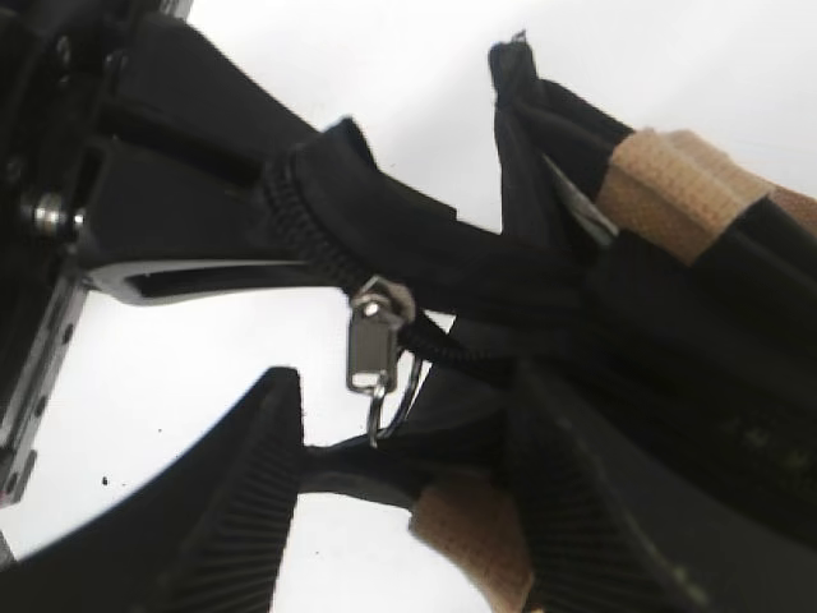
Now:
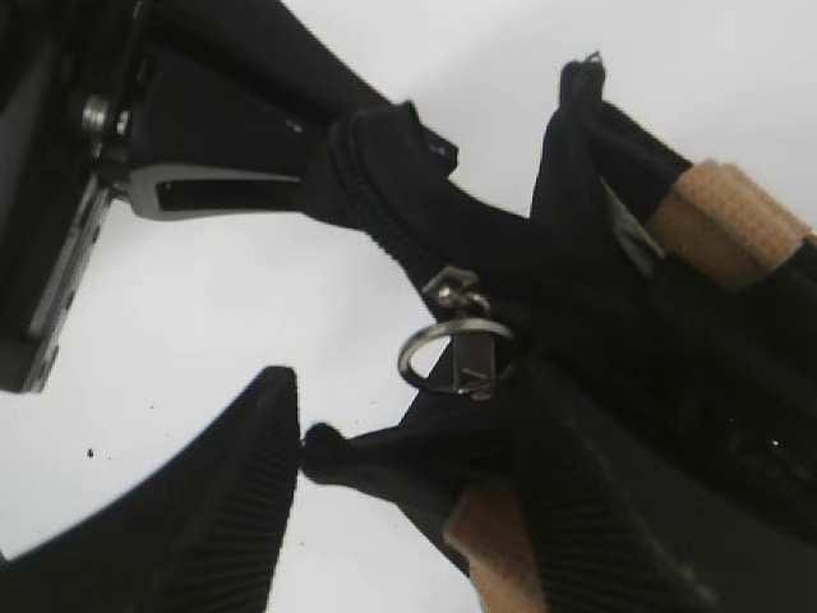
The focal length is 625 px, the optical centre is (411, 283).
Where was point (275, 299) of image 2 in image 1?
[269, 312]
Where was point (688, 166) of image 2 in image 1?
[624, 138]
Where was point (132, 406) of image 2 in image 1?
[140, 432]
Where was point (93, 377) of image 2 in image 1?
[101, 406]
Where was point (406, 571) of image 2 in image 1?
[423, 572]
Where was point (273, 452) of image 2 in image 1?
on the gripper
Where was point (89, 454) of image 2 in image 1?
[104, 482]
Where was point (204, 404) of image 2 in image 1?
[210, 423]
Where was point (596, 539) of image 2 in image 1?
on the gripper
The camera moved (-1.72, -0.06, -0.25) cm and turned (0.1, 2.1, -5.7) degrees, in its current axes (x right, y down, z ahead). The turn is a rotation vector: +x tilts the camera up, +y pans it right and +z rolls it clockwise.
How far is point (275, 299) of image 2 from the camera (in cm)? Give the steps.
Same point in image 1: (269, 312)
Lens distortion: small
With the camera's turn undone = (269, 312) rotated by (-0.1, -2.1, 5.7) degrees = (242, 298)
Disparity in x = 242 - 275 = -33 px
Pixels from centre = 242 - 411 = -169 px
Depth = (focal length · move right - pixels from centre · move ahead) / disparity = (625 · (-1.72) - (-169) · (-0.25)) / (-33) = (-1075 - 42.25) / (-33) = -1117.25 / (-33) = 33.9 cm
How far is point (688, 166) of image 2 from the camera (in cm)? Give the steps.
Same point in image 1: (624, 138)
Lens distortion: small
With the camera's turn undone = (624, 138) rotated by (-0.1, -2.1, 5.7) degrees = (612, 161)
Disparity in x = 612 - 688 = -76 px
Pixels from centre = 612 - 411 = 201 px
Depth = (focal length · move right - pixels from centre · move ahead) / disparity = (625 · (-1.72) - 201 · (-0.25)) / (-76) = (-1075 - (-50.25)) / (-76) = -1024.75 / (-76) = 13.5 cm
